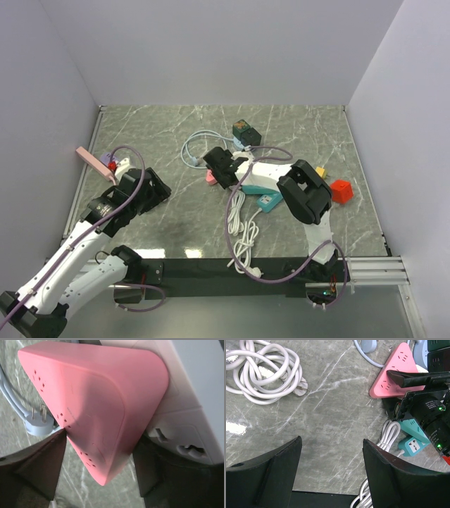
Work out how far left or right the white power strip at [178, 392] is from the claw.
4.2cm right.

How far off is the pink triangular plug adapter at [93, 408] from the hand's fingertips?
6.7cm.

